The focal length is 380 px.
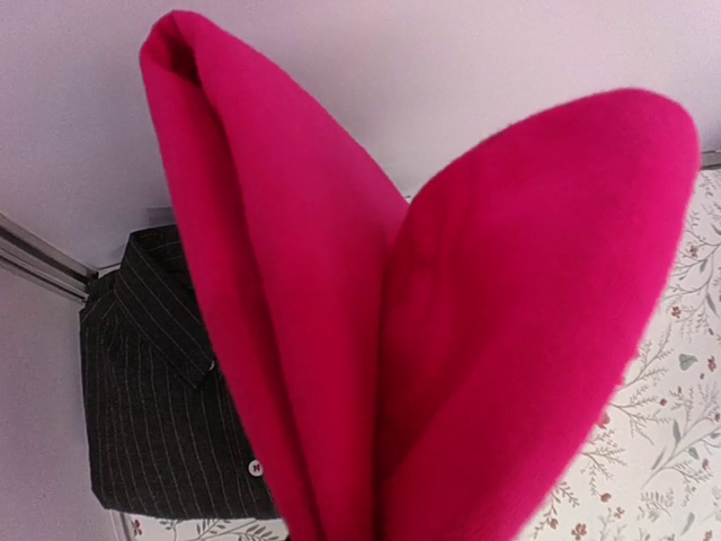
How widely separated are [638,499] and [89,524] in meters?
0.510

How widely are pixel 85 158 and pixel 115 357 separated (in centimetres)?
14.5

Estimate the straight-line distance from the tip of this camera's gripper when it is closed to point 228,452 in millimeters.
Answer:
181

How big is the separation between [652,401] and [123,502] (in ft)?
1.547

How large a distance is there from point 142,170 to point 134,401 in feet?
0.544

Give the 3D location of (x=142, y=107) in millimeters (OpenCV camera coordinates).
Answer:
(-128, -94, 191)

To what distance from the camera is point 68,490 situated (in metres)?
0.236

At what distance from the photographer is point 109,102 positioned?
0.178 m

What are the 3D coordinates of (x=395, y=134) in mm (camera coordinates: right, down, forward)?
(29, -98, 277)

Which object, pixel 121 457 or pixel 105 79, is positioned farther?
pixel 121 457

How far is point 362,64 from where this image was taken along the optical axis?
0.207 metres

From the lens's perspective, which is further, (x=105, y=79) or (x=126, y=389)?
(x=126, y=389)

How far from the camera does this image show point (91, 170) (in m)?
0.222

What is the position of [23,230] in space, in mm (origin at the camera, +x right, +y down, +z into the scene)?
(-292, -31, 246)

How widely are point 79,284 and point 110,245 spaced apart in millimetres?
67

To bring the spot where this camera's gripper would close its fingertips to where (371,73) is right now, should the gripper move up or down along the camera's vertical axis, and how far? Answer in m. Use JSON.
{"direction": "up", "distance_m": 0.169}

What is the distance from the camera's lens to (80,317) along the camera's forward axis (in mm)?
262

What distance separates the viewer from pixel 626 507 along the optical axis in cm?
24.8

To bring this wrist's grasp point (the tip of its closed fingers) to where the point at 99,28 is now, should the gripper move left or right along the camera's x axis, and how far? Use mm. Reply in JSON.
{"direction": "left", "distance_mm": 127}

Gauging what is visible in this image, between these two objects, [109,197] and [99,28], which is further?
[109,197]

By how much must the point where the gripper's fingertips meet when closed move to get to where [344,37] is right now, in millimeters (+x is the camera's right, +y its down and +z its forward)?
(-8, -177, 92)

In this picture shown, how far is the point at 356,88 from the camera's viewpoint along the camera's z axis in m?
0.225

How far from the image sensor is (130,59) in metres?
0.158

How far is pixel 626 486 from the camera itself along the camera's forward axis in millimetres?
256

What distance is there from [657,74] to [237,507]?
0.490 metres

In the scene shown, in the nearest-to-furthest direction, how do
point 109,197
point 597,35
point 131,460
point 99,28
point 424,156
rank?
point 99,28 → point 597,35 → point 131,460 → point 109,197 → point 424,156

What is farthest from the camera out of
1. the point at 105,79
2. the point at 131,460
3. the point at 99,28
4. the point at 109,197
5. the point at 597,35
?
the point at 109,197
